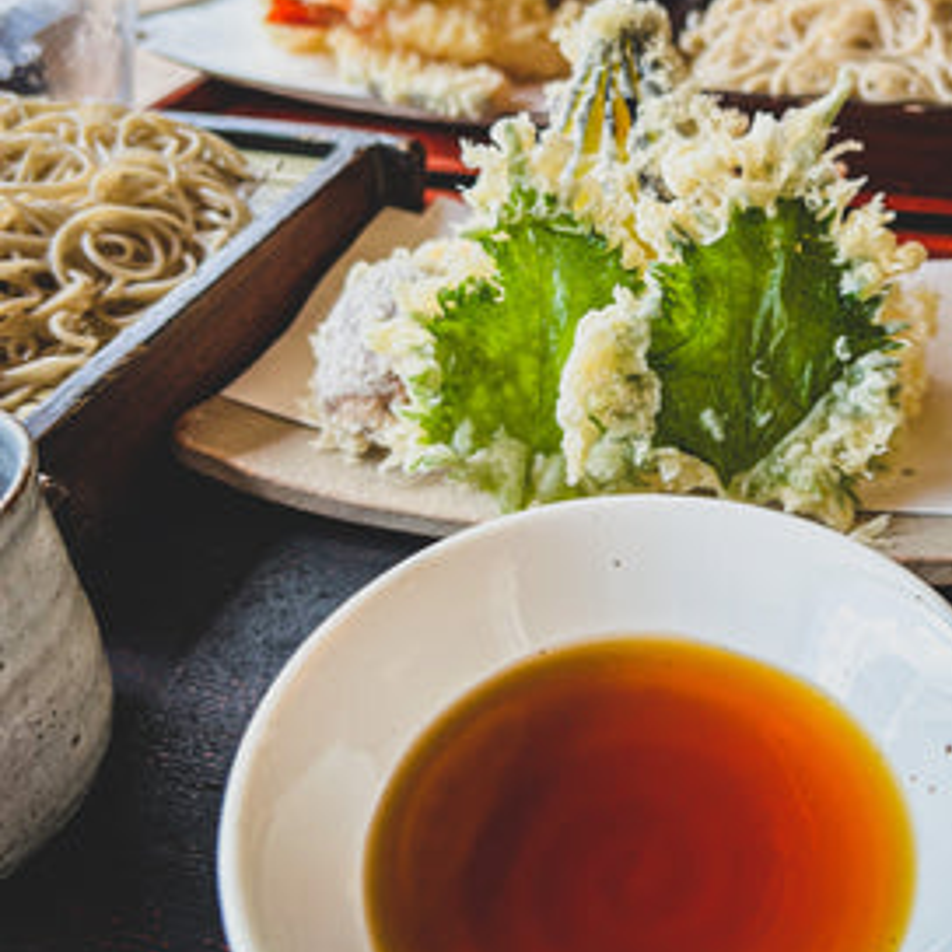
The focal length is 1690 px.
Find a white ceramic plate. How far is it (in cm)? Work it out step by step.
Position in the image: (274, 64)
Edge pixels: (145, 19), (540, 106)
Size in the image = √((540 − 145)² + (106 − 19)²) = 404 px
Real size ≈ 16.9 cm
Distance from the camera = focal length × real size / size in the image = 1690 × 16.9 / 404 = 70.7 cm
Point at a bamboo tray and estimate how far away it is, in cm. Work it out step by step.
Position in the image: (215, 313)
Edge pixels: (54, 505), (369, 134)
Size in the image = √((369 − 54)² + (505 − 134)²) = 487 px
Real size ≈ 13.8 cm
Distance from the camera = focal length × real size / size in the image = 1690 × 13.8 / 487 = 47.9 cm
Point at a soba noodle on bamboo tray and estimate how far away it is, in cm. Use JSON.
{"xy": [932, 29], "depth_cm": 66.0}
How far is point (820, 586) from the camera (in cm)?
39.8
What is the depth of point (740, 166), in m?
0.44
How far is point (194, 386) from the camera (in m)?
0.48
